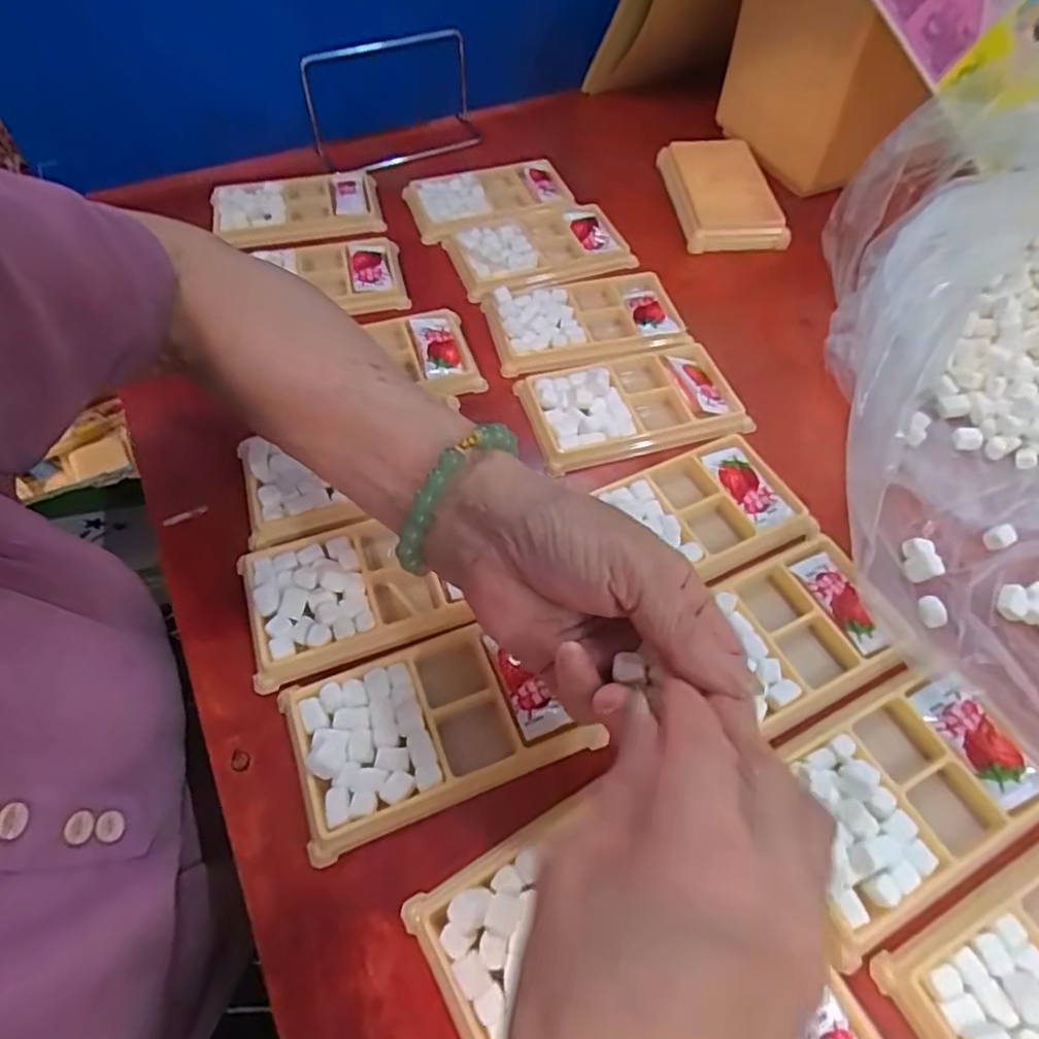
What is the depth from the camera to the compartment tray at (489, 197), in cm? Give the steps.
Edges: (413, 218), (560, 175)
Real size across the line of sight ≈ 12.9 cm
Size in the image = √((560 - 413)² + (218 - 175)²) = 153 px
Focal length ≈ 640 px
Distance from the camera = focal length × real size / size in the image = 640 × 12.9 / 153 = 54.0 cm
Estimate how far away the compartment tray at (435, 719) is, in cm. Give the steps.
Edges: (308, 862), (606, 733)
Real size across the line of sight ≈ 15.1 cm
Size in the image = √((606 - 308)² + (862 - 733)²) = 325 px
Distance from the camera = focal length × real size / size in the image = 640 × 15.1 / 325 = 29.7 cm
